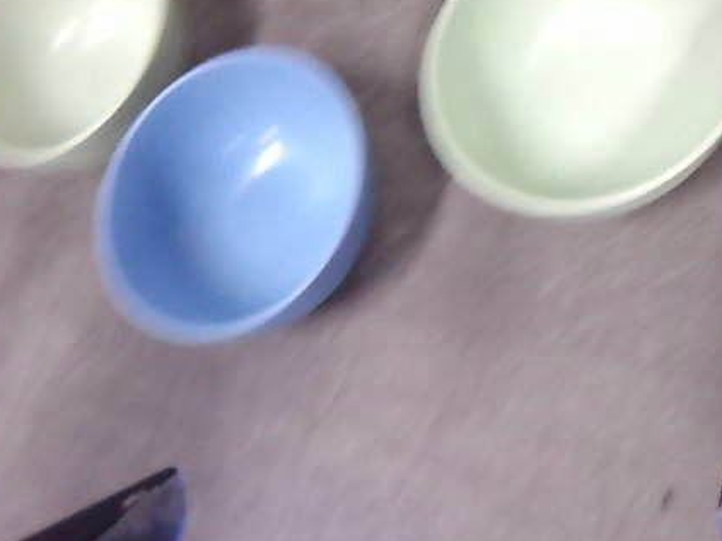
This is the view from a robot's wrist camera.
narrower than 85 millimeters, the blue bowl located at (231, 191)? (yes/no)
no
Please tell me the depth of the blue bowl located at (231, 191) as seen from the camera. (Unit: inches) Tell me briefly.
The distance between the lens and the blue bowl located at (231, 191) is 16.2 inches.
